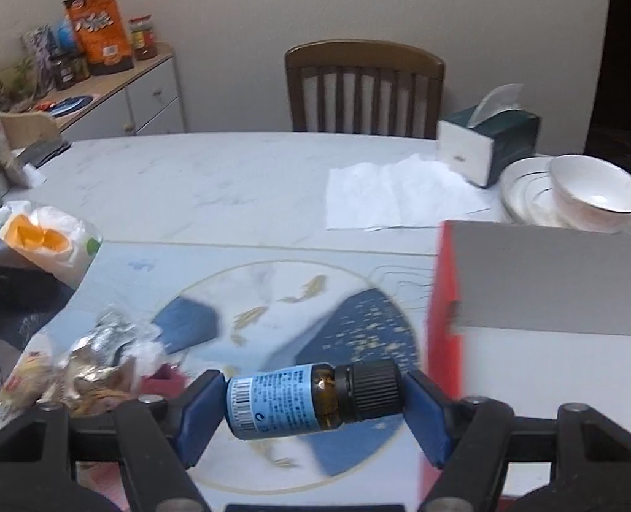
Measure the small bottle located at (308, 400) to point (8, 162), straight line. 74.0 centimeters
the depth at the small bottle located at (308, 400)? 13.8 centimeters
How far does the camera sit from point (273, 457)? 30.0 centimeters
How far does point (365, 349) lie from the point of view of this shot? 37.6 centimeters
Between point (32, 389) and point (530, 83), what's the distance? 137.2 centimeters
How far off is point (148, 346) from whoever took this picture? 35.6 centimeters
